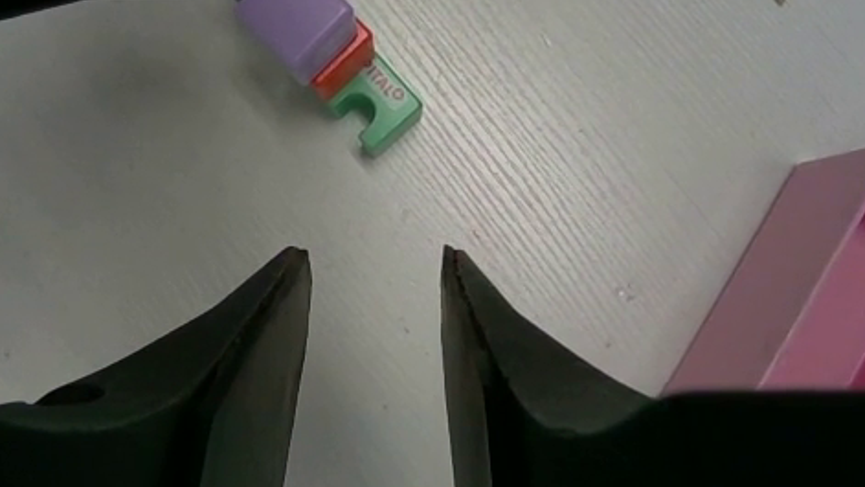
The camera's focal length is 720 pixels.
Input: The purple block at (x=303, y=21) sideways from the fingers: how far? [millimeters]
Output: 28 left
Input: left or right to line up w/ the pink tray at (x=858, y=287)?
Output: right
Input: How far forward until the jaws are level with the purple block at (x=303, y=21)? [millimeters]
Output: 115
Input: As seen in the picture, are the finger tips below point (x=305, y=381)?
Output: no
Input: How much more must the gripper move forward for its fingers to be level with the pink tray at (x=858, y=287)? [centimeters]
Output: 8.8
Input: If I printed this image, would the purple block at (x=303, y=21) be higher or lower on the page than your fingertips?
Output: higher
